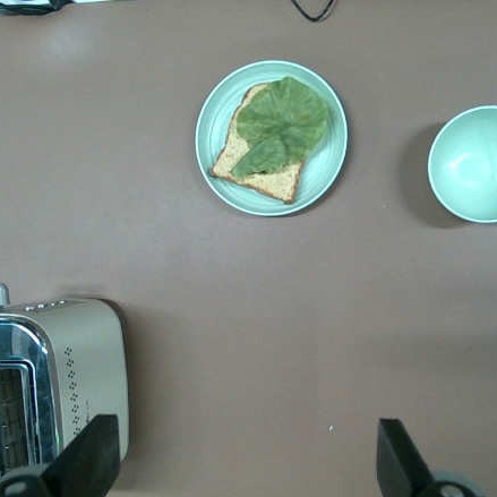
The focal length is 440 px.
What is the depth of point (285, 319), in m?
0.602
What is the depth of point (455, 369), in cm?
57.9
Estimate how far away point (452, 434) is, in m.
0.585
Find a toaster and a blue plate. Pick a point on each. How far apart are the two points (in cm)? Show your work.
Toaster: at (44, 361), depth ≈ 46.1 cm
Blue plate: at (324, 163), depth ≈ 57.3 cm
Offset in the image plane ≈ 38.9 cm
Depth offset = 57.3 - 46.1 = 11.2 cm
Straight-line distance = sqrt(offset in the image plane^2 + depth offset^2) = sqrt(38.9^2 + 11.2^2) = 40.5 cm
